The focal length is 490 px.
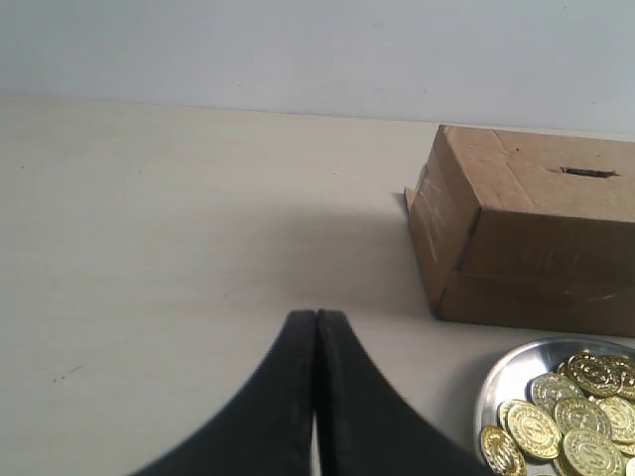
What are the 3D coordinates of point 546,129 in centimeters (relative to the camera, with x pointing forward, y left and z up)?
(73.3, -34.3, 12.9)

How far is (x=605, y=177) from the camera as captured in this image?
0.372 metres

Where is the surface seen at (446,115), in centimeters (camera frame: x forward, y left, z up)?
(70.8, -19.0, 14.5)

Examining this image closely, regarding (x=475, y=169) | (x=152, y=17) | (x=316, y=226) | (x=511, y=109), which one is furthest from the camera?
(x=511, y=109)

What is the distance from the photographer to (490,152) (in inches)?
15.25

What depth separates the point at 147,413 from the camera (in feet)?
0.945

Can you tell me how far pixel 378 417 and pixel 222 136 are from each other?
55.3cm

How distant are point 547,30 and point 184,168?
19.58 inches

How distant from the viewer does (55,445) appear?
10.52 inches

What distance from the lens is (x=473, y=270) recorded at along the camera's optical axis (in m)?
0.341

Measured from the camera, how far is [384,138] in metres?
0.640

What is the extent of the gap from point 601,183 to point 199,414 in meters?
0.319

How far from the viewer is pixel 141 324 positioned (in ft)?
1.121

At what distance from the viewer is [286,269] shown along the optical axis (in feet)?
1.327

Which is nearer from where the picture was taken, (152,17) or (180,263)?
(180,263)

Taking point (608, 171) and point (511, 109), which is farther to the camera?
point (511, 109)

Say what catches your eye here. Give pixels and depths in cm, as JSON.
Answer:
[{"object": "box", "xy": [536, 239], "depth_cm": 32.6}, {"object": "plate", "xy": [496, 381], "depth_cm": 31.9}]

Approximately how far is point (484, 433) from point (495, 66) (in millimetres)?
527
